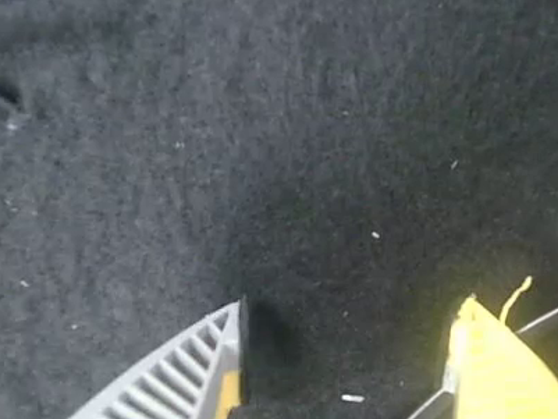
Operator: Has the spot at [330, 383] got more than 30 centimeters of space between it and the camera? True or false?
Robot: false
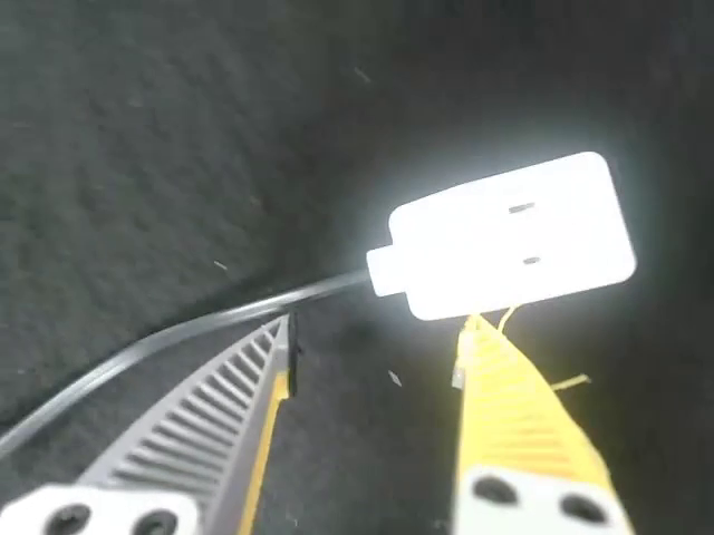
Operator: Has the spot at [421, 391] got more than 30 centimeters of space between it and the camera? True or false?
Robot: false
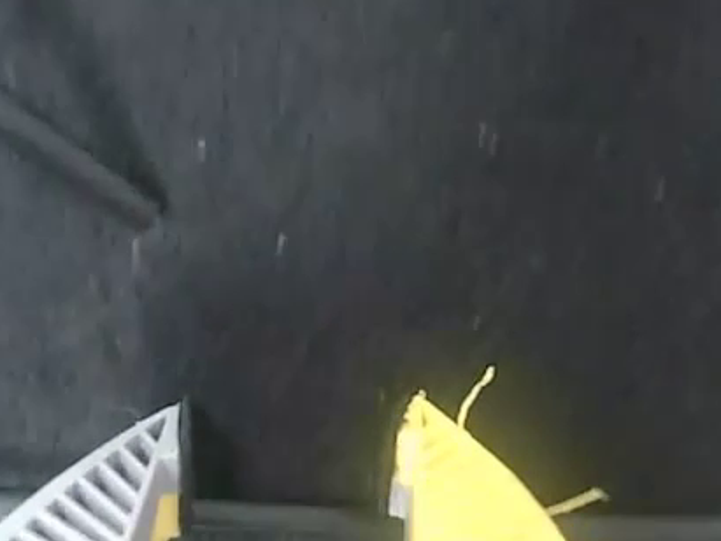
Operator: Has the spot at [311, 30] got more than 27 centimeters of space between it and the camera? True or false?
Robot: false
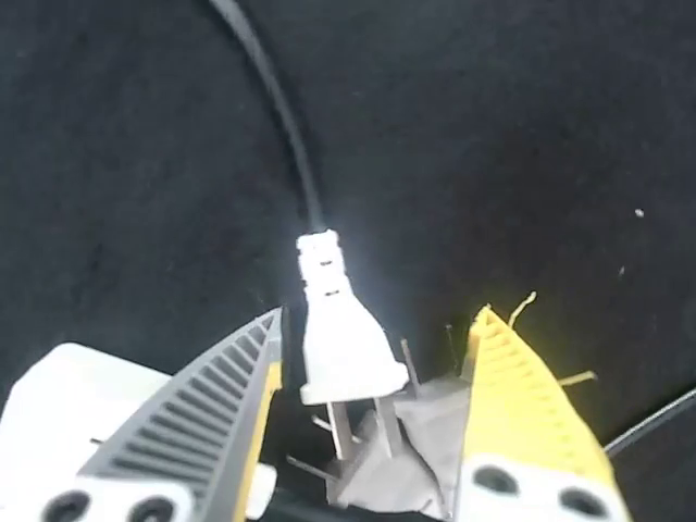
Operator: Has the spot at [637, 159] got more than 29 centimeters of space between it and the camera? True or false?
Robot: false
